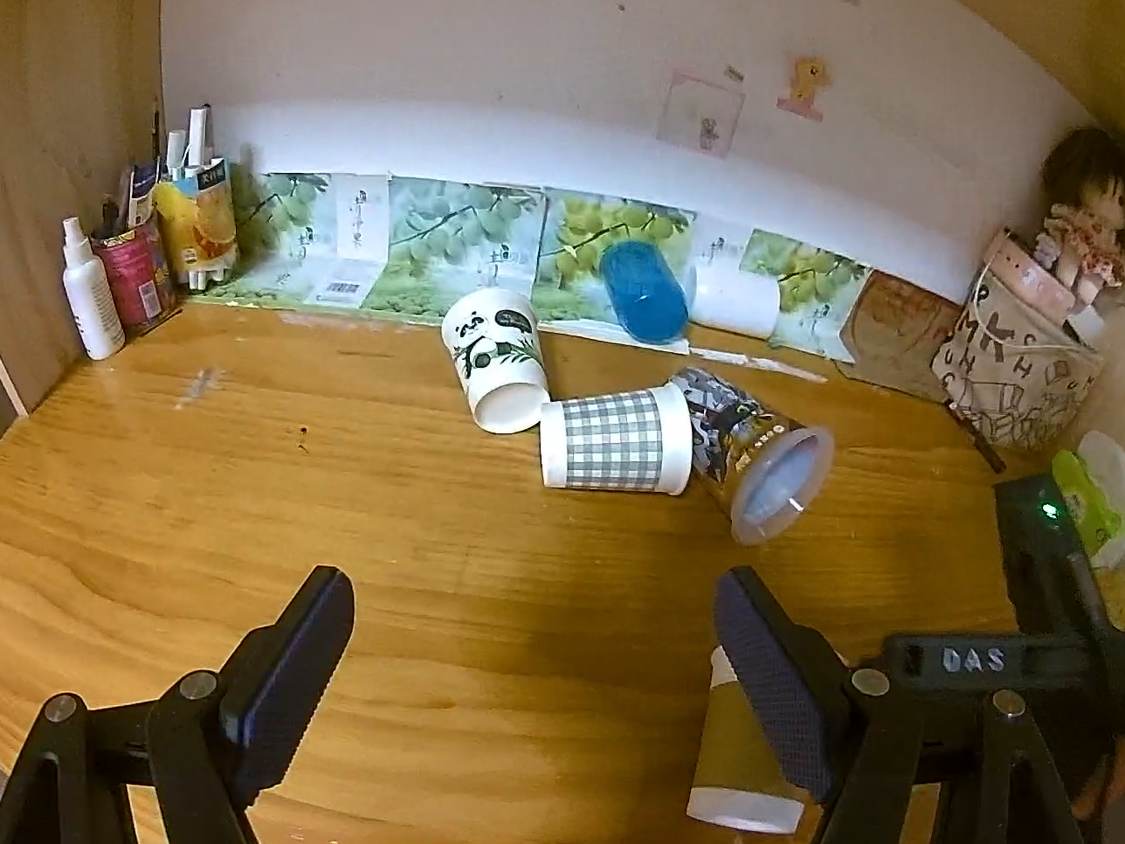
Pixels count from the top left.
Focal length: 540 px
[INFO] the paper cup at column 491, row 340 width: 6.2cm
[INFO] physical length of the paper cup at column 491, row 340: 10.5cm
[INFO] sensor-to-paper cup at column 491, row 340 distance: 36.0cm
